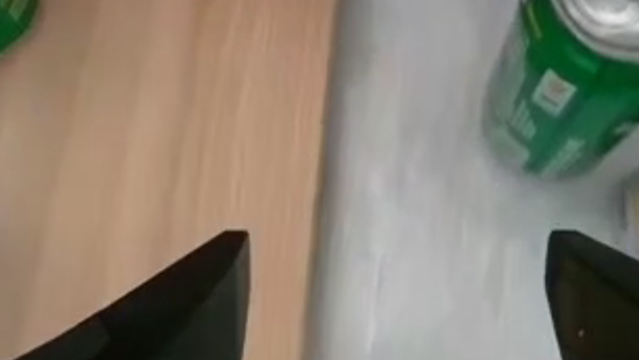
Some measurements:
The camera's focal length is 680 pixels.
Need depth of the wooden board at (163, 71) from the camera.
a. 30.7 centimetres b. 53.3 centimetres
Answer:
a
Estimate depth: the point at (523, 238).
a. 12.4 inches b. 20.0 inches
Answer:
a
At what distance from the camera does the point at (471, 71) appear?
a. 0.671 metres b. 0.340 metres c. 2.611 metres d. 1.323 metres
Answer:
b
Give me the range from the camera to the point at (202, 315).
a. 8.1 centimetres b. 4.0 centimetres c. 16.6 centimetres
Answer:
a
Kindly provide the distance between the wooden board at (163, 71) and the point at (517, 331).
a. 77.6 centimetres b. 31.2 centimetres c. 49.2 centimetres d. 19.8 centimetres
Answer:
d
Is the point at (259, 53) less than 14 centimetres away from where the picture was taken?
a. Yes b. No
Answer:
b
